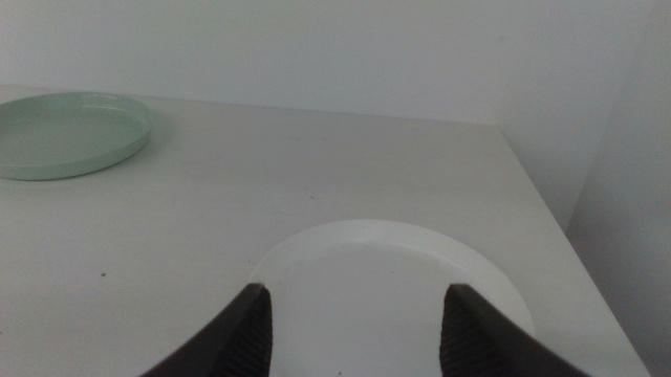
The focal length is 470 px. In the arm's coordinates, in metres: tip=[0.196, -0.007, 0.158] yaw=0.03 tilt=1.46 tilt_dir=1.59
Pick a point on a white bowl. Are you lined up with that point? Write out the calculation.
White bowl: at (393, 283)
Spot straight below the gripper: below the image
Error right in the image: about 0.042 m
Error up in the image: about 0.193 m
Image right, in the arm's axes = (cos(yaw), sin(yaw)) = (cos(0.03), sin(0.03)) = (1.000, 0.030)
Image up, in the arm's axes = (-sin(yaw), cos(yaw)) = (-0.030, 1.000)
Move = error right * image right + error up * image up = 0.042 * (1.000, 0.030) + 0.193 * (-0.030, 1.000) = (0.036, 0.194) m
Goal = tip + move = (0.196, -0.007) + (0.036, 0.194) = (0.232, 0.187) m
Length of the move = sqrt(0.036^2 + 0.194^2) = 0.197 m
Lined up (within 0.02 m)? 0.197 >= 0.02, so no
